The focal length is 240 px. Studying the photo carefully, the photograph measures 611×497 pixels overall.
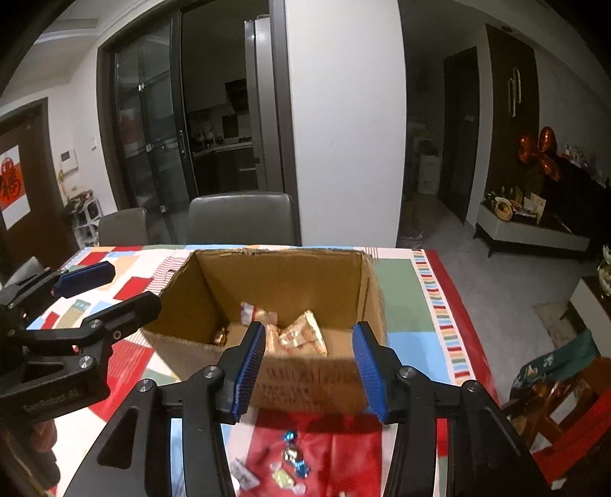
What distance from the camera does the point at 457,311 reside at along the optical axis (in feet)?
1.211

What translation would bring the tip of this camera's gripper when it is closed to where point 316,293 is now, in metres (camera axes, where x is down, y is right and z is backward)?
(0.004, 0.009, -0.189)

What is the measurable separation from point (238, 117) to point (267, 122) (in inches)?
97.34

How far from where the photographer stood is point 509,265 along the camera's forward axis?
1.586 meters

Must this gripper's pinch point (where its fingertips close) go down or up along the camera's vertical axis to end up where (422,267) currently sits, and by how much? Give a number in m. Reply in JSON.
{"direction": "up", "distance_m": 0.027}

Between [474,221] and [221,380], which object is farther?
[474,221]

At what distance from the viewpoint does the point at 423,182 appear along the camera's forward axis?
2.951 m

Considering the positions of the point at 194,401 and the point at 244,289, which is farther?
the point at 244,289

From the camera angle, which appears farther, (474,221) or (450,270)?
(474,221)

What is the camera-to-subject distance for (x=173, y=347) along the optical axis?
0.185 meters

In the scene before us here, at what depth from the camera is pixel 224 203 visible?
2.192 feet

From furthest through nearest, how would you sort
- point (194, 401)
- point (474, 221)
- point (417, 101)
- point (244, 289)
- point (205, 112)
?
1. point (205, 112)
2. point (417, 101)
3. point (474, 221)
4. point (244, 289)
5. point (194, 401)

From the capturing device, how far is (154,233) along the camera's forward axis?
5.663 ft

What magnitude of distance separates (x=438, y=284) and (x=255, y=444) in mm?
440

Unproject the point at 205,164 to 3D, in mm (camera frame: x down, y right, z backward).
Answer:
(-1401, -1474, -2906)

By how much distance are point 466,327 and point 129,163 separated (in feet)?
7.252

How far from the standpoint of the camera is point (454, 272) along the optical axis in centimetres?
159.4

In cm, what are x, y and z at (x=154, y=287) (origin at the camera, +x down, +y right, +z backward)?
(5.9, -37.6, -48.4)

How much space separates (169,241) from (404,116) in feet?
6.387

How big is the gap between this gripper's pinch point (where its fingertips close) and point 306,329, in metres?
0.197

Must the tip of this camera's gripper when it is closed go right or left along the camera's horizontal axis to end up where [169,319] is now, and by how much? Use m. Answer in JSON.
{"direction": "left", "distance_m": 0.166}

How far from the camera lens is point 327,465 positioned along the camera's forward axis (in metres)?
0.195

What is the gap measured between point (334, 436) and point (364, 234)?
4.194ft

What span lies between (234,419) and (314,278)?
245 mm

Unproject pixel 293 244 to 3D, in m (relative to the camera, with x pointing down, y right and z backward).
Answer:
(-0.053, -0.044, -0.645)

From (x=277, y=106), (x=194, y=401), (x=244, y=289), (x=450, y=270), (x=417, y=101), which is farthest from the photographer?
(x=417, y=101)

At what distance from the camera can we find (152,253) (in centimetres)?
62.5
